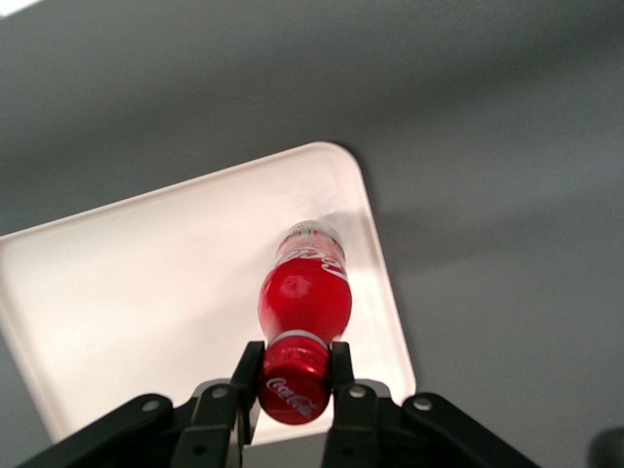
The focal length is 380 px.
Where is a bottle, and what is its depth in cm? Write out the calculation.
Location: (304, 304)
Opposite edges: (259, 322), (347, 322)
Size in pixels = 347 − 259 = 88 px
True size ≈ 4.3 cm
Depth = focal length × true size / size in pixels = 380 × 4.3 / 88 = 18.6 cm
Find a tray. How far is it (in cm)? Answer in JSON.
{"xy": [129, 296], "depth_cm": 34.9}
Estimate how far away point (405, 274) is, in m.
0.33
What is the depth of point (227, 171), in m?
0.32
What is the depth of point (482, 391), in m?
0.35
